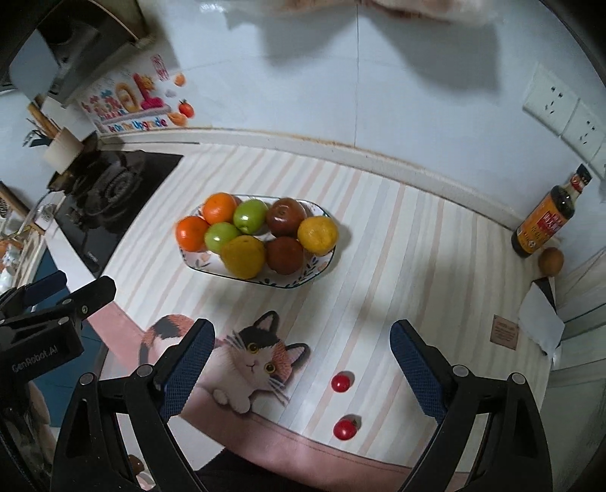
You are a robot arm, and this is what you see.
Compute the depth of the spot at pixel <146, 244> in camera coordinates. It's 42.7 cm away.
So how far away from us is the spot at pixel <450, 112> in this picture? Roughly 25.7 cm.
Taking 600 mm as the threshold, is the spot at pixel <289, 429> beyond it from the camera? Nope.
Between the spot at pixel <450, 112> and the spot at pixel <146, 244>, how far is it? approx 62.3 cm
